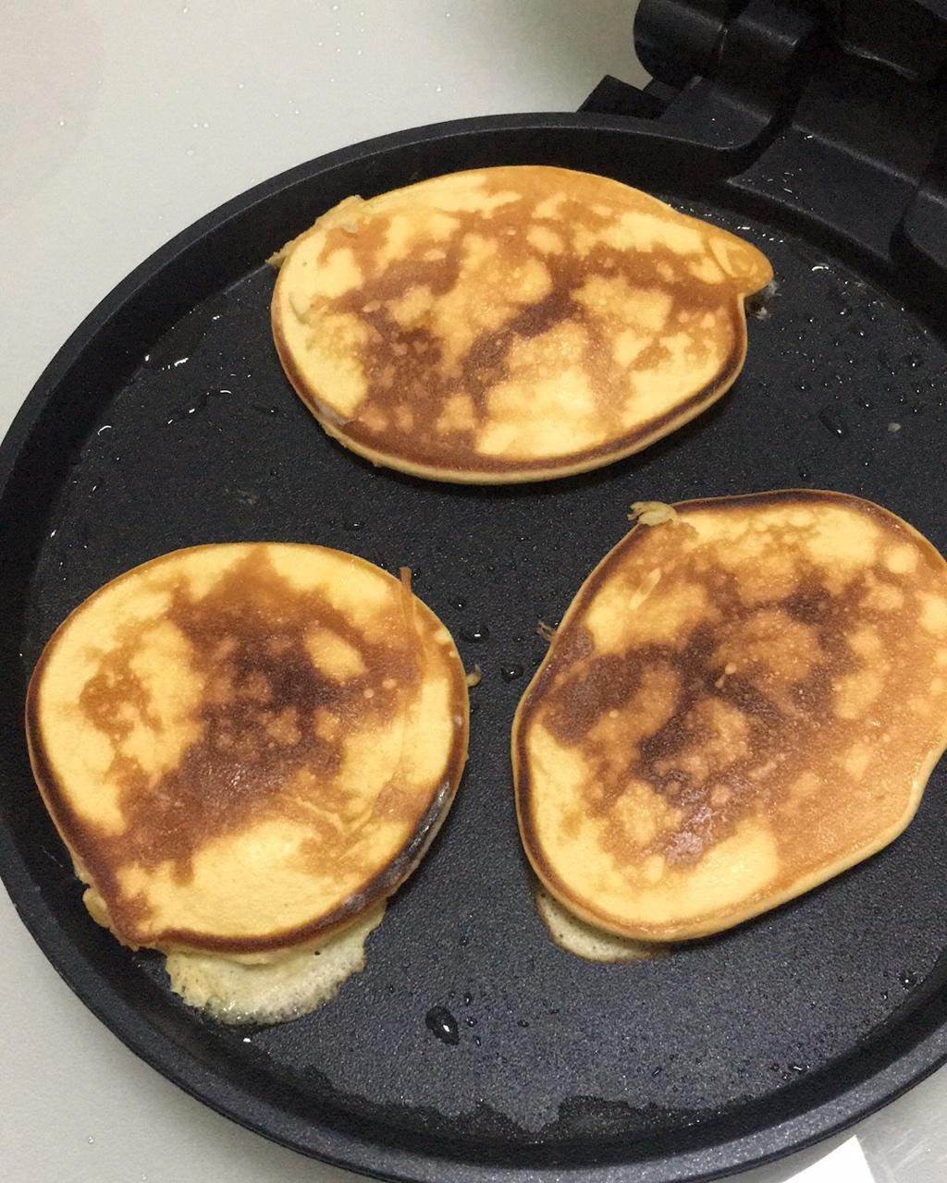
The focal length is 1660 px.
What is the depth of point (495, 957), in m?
0.379
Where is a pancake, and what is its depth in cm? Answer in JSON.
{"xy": [511, 322], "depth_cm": 41.2}
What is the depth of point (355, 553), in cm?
40.9
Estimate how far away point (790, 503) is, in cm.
39.7
